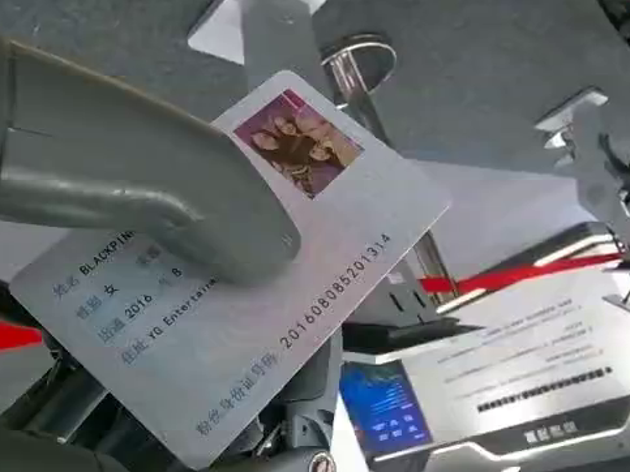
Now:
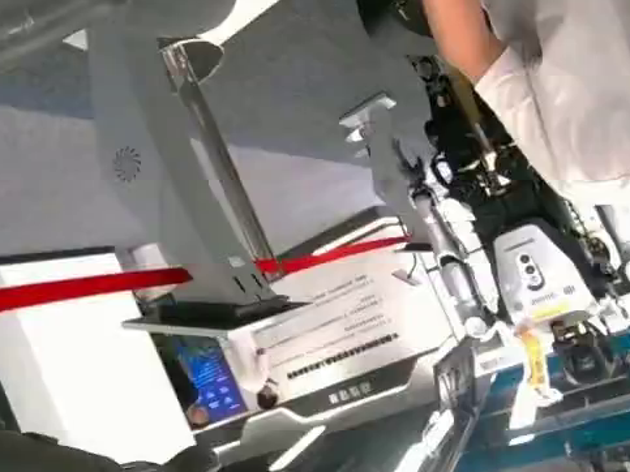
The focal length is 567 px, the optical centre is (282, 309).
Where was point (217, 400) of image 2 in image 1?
[400, 429]
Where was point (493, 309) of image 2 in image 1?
out of view
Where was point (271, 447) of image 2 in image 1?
out of view
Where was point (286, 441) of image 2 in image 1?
out of view
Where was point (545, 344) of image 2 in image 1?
out of view
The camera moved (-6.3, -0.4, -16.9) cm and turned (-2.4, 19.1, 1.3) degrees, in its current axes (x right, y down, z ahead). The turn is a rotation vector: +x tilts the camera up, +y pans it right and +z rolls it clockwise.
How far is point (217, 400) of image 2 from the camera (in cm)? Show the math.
Same point in image 1: (400, 429)
Lens distortion: small
Corrected for the turn = (400, 429) rotated by (2.4, -19.1, -1.3) degrees = (211, 402)
Parallax in x = 211 - 217 = -6 px, too small to triangulate
Depth by eye ≈ 818.9 cm
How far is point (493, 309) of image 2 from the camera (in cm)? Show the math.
Same point in image 1: out of view, so can't triangulate
Depth by eye ≈ 225.8 cm
